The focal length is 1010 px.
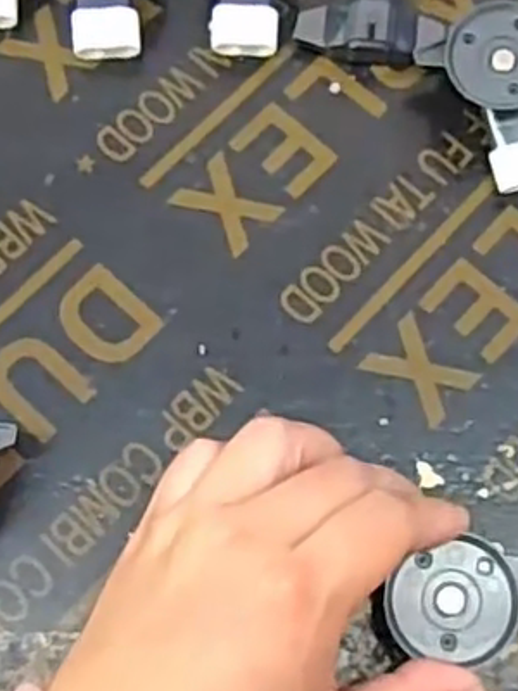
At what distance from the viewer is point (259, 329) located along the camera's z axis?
14.92 inches

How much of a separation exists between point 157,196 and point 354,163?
7.8 cm

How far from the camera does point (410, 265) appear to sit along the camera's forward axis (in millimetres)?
385

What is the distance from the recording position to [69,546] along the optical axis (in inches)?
13.96

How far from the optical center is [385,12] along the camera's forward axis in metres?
0.401

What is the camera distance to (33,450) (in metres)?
0.366

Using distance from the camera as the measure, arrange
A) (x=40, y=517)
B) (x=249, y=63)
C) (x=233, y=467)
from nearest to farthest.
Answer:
(x=233, y=467)
(x=40, y=517)
(x=249, y=63)

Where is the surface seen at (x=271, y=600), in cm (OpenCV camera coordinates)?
(0.4, 6.8, 26.8)

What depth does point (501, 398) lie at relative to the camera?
367 mm

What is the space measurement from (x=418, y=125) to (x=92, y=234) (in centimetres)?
13.6

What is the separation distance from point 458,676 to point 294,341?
13.5 cm

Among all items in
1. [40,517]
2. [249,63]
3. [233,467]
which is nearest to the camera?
[233,467]

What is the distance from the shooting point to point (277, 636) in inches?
10.40

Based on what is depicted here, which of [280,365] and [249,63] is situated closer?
[280,365]

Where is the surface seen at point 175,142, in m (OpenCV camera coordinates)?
(-0.033, -0.080, 0.406)

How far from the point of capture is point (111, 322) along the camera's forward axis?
1.248 feet

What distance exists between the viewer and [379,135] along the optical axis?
40.2cm

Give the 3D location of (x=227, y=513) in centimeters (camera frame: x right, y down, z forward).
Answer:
(-0.9, 4.9, 29.1)

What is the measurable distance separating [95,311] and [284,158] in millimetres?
96

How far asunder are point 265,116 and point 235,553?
0.195 meters

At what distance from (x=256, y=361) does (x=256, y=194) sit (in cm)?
6.8

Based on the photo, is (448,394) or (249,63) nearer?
(448,394)
